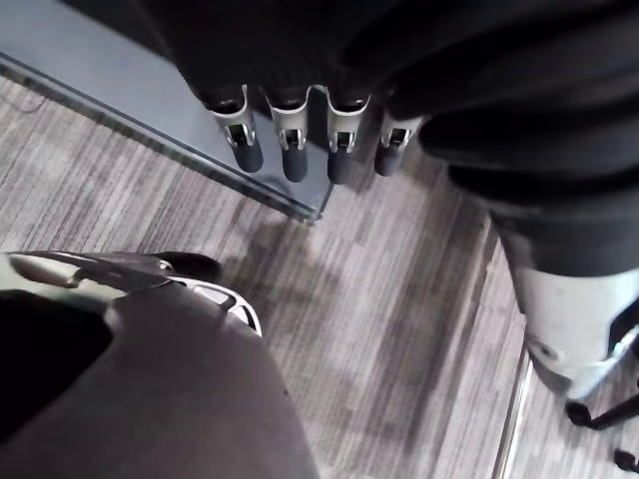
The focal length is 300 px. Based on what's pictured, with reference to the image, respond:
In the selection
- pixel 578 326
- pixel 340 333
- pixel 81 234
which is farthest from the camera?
pixel 340 333

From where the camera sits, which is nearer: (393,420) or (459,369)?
(393,420)

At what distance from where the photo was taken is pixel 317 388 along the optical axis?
0.624 m

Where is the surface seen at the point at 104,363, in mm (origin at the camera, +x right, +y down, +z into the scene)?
(-89, 46, 121)

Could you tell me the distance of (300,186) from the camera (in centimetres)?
47.6

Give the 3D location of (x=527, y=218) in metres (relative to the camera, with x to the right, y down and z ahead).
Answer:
(0.049, -0.008, 0.075)

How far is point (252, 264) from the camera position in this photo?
59.4 centimetres

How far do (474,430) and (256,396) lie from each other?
790mm

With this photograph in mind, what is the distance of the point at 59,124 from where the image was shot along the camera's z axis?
1.655ft

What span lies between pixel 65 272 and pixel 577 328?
0.794 feet

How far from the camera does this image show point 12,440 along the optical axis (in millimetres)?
83

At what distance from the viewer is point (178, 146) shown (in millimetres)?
430

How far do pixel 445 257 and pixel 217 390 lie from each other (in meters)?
0.694

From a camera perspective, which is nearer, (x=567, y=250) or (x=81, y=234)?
(x=567, y=250)

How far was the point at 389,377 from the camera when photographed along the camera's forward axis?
2.227 feet

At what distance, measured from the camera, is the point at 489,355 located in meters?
0.779

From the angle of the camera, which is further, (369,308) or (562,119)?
(369,308)

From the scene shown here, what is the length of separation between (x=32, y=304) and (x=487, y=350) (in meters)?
0.867

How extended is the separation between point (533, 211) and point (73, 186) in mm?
651

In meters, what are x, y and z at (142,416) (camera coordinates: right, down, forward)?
(-0.067, 0.060, 0.109)

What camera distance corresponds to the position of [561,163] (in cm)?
6.1

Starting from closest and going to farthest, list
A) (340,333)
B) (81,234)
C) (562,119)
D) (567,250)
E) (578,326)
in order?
(562,119) → (567,250) → (578,326) → (81,234) → (340,333)

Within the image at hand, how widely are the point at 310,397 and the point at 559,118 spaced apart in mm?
656
